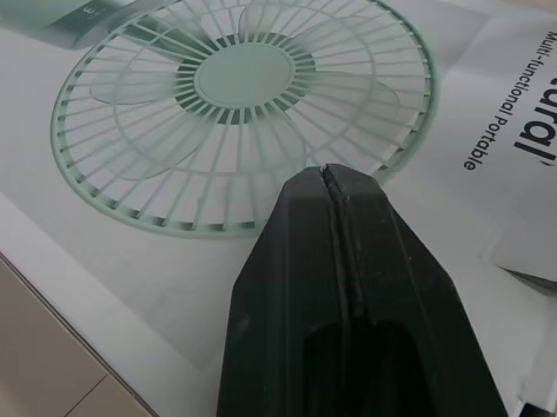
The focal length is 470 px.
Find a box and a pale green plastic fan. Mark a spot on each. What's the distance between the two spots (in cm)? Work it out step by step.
Box: pixel (132, 81), depth ≈ 14.0 cm
Pale green plastic fan: pixel (239, 85), depth ≈ 13.7 cm
Gap in the image plane ≈ 3.3 cm
Depth gap = 14.0 − 13.7 = 0.3 cm
Straight-line distance = √(gap in the image plane² + depth gap²) = √(3.3² + 0.3²) = 3.3 cm
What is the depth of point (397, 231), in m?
0.076
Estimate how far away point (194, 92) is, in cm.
13.5
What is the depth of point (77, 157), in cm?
12.0
